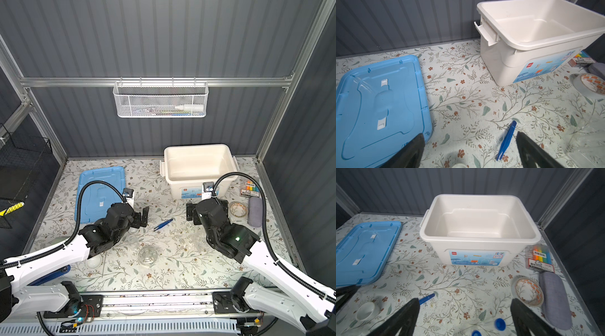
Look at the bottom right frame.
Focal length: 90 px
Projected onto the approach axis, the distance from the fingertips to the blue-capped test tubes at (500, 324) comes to 92 mm.
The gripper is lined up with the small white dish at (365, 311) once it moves 294 mm left and 192 mm down.
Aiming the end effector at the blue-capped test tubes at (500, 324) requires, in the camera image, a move down.
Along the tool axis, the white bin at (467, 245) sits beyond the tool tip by 181 mm.
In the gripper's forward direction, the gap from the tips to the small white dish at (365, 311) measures 114 mm.
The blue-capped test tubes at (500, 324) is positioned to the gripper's right.
